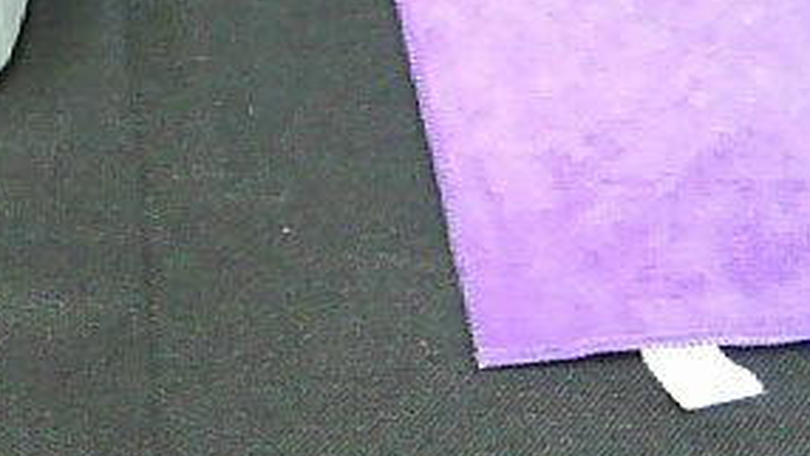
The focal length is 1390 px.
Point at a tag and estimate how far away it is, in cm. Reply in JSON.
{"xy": [703, 378], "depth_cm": 43.1}
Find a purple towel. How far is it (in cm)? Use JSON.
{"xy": [774, 43], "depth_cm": 52.7}
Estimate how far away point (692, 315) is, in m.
0.448
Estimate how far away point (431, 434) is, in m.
0.415
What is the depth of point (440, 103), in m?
0.504
